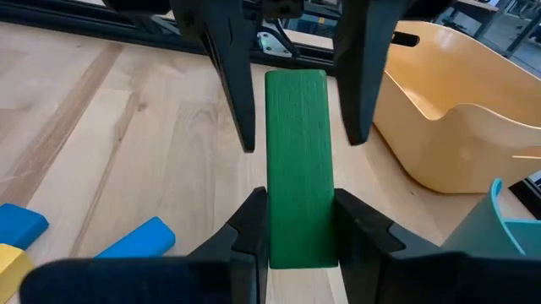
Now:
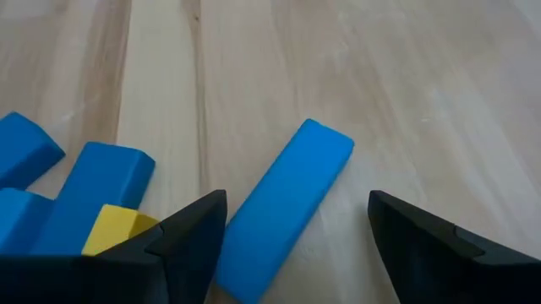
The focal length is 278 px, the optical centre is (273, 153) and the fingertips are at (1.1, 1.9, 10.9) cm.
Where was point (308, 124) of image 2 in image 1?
[153, 220]
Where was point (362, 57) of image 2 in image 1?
[209, 187]
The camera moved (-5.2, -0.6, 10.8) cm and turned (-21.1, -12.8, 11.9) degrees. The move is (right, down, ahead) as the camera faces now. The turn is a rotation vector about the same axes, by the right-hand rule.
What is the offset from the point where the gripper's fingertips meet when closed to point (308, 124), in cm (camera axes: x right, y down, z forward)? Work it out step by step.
Same point in image 1: (153, 220)
Lens distortion: small
Without the rotation = (153, 220) rotated by (21.1, 12.8, -11.9) degrees = (228, 131)
Parallax in x = 228 - 308 = -80 px
Pixels from centre = 228 - 273 = -45 px
Depth = (focal length * move right - pixels from centre * move ahead) / parallax = (278 * (-5.2) - (-45) * 10.8) / (-80) = (-1445.6 - (-486)) / (-80) = -959.6 / (-80) = 12.0 cm
Right of the camera = (x - centre x) * depth / focal length = (308 - 273) * 12.0 / 278 = 1.5 cm
Down from the camera = (y - centre y) * depth / focal length = (124 - 153) * 12.0 / 278 = -1.3 cm
Offset = (right, down, depth) - fingertips = (1.5, -1.3, 12.0) - (1.1, 1.9, 10.9) = (0.4, -3.2, 1.1) cm
Between the fingers? no
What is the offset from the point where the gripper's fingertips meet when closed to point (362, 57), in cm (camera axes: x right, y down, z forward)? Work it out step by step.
Same point in image 1: (209, 187)
Lens distortion: small
Without the rotation = (209, 187) rotated by (21.1, 12.8, -11.9) degrees = (269, 90)
Parallax in x = 269 - 362 = -93 px
Pixels from centre = 269 - 273 = -4 px
Depth = (focal length * move right - pixels from centre * move ahead) / parallax = (278 * (-5.2) - (-4) * 10.8) / (-93) = (-1445.6 - (-43.2)) / (-93) = -1402.4 / (-93) = 15.1 cm
Right of the camera = (x - centre x) * depth / focal length = (362 - 273) * 15.1 / 278 = 4.8 cm
Down from the camera = (y - centre y) * depth / focal length = (57 - 153) * 15.1 / 278 = -5.2 cm
Offset = (right, down, depth) - fingertips = (4.8, -5.2, 15.1) - (1.1, 1.9, 10.9) = (3.7, -7.1, 4.2) cm
Between the fingers? no
